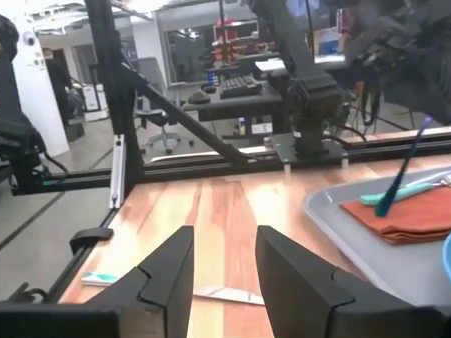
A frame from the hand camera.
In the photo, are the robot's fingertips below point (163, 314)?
Nope
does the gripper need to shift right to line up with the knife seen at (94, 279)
Nope
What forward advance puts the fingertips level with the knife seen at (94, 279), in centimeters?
About 22.1cm
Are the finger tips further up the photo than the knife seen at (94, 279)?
Yep
